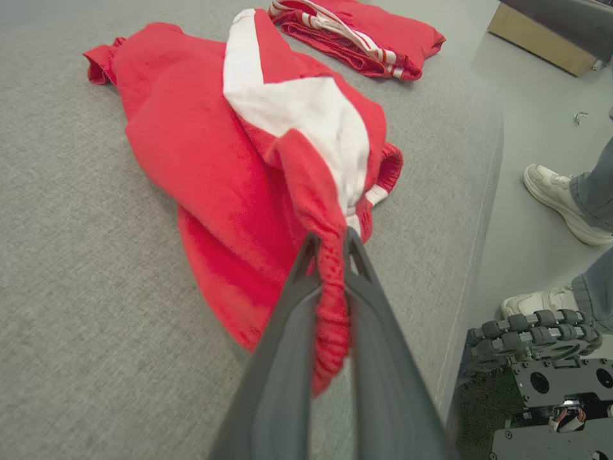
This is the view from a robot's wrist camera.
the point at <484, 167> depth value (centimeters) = 29.6
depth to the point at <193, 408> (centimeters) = 12.6
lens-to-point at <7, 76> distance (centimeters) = 22.2
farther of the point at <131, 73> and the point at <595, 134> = point at <595, 134>
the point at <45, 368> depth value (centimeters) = 12.1
